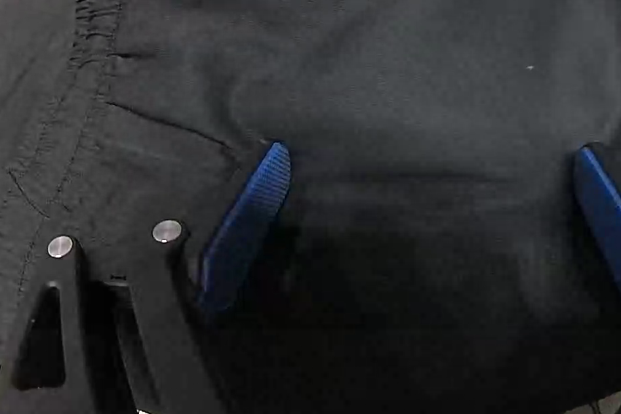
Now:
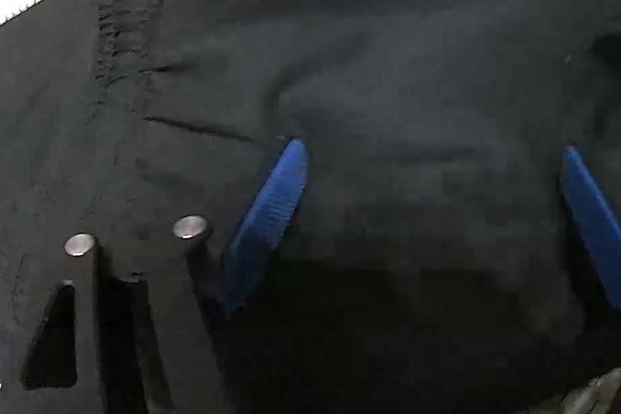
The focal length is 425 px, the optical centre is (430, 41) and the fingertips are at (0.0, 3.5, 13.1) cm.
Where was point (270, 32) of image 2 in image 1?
[242, 23]
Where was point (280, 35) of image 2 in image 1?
[253, 26]
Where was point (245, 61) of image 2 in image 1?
[215, 51]
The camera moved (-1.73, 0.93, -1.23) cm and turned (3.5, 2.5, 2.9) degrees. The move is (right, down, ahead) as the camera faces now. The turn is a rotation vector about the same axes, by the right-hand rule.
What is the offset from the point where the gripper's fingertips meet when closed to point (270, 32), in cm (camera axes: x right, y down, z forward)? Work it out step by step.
Match in image 1: (242, 23)
Lens distortion: too large to triangulate
Estimated depth: about 15.0 cm
Right of the camera: about -5.9 cm
Down from the camera: about -0.3 cm
From the fingertips = (right, down, depth) - fingertips = (-5.9, -0.3, 15.0) - (0.0, 3.5, 13.1) = (-5.9, -3.8, 1.9) cm
Between the fingers? no
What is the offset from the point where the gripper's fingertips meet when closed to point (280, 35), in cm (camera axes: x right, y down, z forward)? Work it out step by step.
Match in image 1: (253, 26)
Lens distortion: too large to triangulate
Estimated depth: about 14.9 cm
Right of the camera: about -5.5 cm
Down from the camera: about -0.2 cm
From the fingertips = (right, down, depth) - fingertips = (-5.5, -0.2, 14.9) - (0.0, 3.5, 13.1) = (-5.5, -3.7, 1.8) cm
Between the fingers? no
